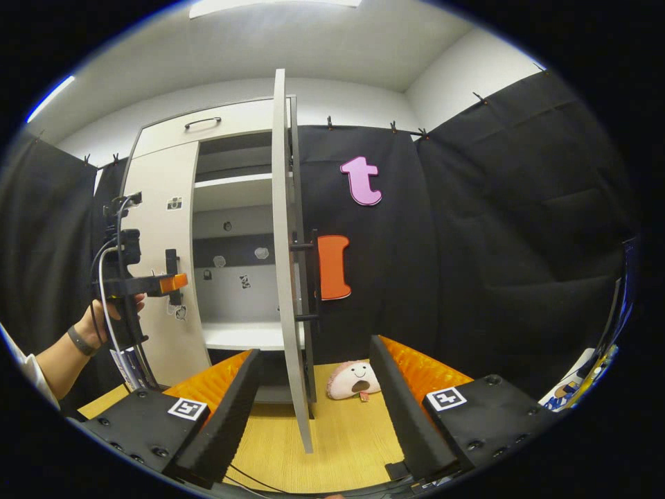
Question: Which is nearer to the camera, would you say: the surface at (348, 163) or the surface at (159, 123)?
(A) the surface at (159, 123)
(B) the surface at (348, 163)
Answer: (A) the surface at (159, 123)

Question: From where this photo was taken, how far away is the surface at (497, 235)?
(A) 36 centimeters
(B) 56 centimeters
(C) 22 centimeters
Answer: (A) 36 centimeters

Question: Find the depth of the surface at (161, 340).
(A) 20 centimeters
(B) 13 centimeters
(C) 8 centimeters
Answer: (A) 20 centimeters

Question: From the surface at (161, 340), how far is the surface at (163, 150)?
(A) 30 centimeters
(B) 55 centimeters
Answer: (A) 30 centimeters

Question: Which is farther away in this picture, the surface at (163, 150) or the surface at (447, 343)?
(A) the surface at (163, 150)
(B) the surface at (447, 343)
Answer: (B) the surface at (447, 343)

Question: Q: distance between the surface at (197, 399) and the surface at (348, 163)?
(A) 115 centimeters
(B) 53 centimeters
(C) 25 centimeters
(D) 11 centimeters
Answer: (B) 53 centimeters

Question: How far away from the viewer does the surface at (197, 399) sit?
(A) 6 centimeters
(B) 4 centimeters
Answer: (A) 6 centimeters

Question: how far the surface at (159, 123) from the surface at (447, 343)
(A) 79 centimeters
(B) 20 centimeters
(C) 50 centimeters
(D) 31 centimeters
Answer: (A) 79 centimeters

